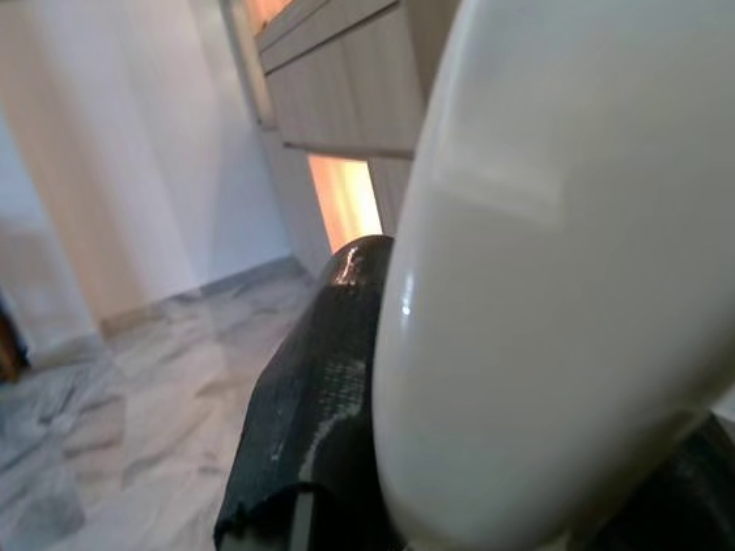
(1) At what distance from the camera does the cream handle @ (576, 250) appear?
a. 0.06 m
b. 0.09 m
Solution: a
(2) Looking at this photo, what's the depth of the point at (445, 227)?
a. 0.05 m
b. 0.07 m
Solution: b
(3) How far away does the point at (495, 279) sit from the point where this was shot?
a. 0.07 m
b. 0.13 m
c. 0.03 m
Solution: a
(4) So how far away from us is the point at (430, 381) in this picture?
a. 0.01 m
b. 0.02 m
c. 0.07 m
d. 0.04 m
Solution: c
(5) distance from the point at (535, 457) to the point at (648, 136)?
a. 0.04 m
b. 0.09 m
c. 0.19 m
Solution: a
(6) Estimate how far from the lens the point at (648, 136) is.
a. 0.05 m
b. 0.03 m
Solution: a
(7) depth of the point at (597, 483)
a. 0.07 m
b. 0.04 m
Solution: a
